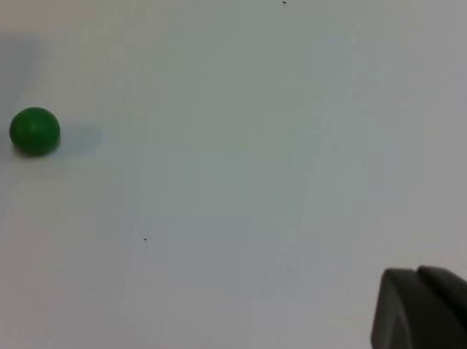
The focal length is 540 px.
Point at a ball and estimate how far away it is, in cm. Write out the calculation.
Position in the image: (35, 130)
Opposite edges: (34, 107), (34, 156)
Span in pixels = 156 - 107 = 49 px
True span ≈ 4.6 cm
Distance from the camera = focal length · true span / span in pixels = 540 · 4.6 / 49 = 50.7 cm
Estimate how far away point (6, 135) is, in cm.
53.4
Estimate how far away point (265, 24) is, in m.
0.646
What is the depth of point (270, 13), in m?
0.660
